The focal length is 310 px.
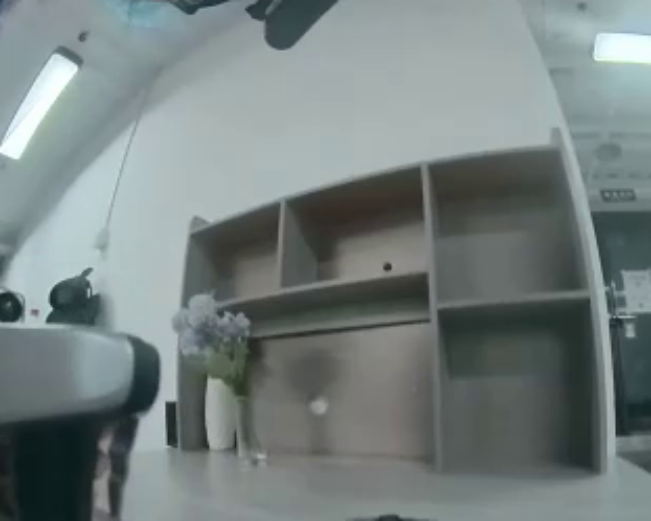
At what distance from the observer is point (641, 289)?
2318 millimetres

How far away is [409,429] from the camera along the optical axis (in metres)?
0.58

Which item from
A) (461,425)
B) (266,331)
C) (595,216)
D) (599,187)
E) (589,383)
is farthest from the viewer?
(595,216)

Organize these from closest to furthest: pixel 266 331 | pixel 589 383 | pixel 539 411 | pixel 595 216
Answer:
pixel 589 383 → pixel 539 411 → pixel 266 331 → pixel 595 216

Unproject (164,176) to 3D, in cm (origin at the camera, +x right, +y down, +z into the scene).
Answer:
(-71.9, -39.4, 147.8)

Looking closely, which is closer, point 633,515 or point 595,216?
point 633,515

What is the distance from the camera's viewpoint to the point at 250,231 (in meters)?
0.90

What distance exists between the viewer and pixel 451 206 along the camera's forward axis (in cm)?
70.6

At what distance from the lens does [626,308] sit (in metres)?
2.33

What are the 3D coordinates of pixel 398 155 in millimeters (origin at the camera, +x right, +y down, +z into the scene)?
(182, -284, 857)

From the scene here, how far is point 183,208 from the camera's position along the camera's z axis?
50.82 inches

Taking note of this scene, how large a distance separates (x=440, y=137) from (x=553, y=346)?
1.982 feet

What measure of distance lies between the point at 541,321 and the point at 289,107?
1.07 metres

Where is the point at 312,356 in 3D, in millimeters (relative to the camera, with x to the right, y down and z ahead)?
(-37, 229, 759)

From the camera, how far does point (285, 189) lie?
1.02 metres

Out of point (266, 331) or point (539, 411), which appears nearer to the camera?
point (539, 411)

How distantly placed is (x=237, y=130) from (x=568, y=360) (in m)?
1.32

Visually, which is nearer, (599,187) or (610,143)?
(610,143)

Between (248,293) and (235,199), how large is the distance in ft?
1.20

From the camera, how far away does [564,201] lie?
518 millimetres

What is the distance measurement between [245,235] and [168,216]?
599 mm

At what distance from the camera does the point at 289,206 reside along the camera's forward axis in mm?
775

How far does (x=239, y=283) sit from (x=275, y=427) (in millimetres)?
421
